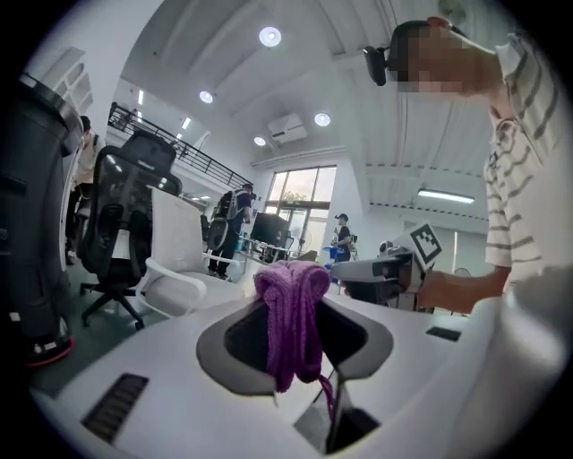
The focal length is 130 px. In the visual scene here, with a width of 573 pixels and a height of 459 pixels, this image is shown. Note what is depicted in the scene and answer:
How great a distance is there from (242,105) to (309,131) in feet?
9.231

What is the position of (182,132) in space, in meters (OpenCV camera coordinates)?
(-4.250, -3.852, 3.886)

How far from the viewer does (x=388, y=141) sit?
1549 mm

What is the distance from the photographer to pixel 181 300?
0.444 metres

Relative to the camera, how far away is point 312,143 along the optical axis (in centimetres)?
479.2

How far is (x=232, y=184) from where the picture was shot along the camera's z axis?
18.501 ft

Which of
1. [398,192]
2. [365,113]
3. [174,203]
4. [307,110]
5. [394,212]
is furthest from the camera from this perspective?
[307,110]

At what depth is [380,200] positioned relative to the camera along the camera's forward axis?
338.9 centimetres

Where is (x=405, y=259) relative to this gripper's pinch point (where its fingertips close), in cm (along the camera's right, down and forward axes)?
(15.9, -0.9, 4.7)

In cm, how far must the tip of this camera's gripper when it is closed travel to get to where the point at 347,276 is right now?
10.0

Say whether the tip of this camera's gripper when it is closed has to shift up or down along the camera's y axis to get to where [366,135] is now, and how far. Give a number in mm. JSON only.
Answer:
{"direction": "up", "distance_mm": 1421}

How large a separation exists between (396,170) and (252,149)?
6.055m

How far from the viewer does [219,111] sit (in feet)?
13.396

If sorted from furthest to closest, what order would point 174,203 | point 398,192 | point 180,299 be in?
point 398,192, point 174,203, point 180,299

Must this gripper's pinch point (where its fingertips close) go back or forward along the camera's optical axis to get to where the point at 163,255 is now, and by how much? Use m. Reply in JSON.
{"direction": "forward", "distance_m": 0.375}

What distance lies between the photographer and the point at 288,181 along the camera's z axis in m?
5.957

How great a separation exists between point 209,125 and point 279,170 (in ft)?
11.960

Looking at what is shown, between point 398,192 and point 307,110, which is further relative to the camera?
point 307,110

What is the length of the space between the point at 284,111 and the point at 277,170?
2.624 m

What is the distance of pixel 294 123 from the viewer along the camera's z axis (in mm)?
4199

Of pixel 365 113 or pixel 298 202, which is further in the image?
pixel 298 202

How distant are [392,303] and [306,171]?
19.768ft

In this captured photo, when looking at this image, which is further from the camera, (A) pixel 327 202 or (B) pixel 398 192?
(A) pixel 327 202

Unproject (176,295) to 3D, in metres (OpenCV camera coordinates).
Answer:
(-0.498, 0.297, 0.466)

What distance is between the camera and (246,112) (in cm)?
423.7

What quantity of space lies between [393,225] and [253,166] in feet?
21.136

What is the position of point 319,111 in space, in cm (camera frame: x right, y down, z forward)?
(102.8, -397.4, 370.1)
